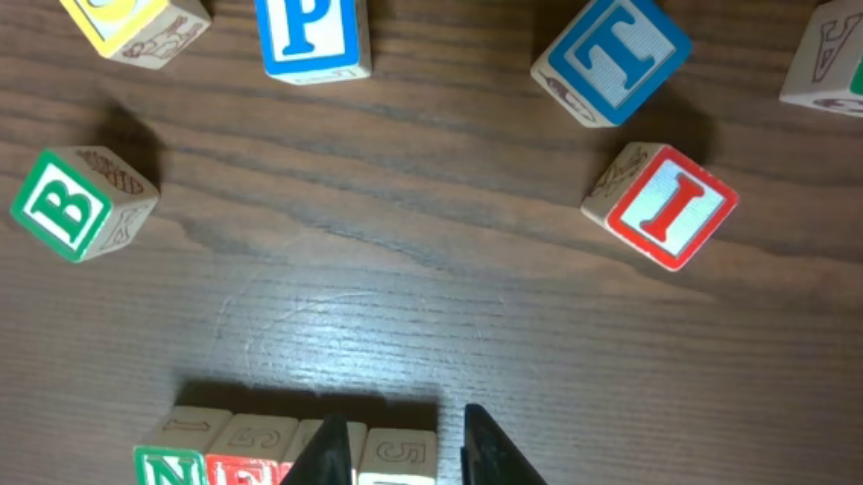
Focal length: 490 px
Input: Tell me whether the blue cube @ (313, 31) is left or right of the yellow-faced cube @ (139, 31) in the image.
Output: right
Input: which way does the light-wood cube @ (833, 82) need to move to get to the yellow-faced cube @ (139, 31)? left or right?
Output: left
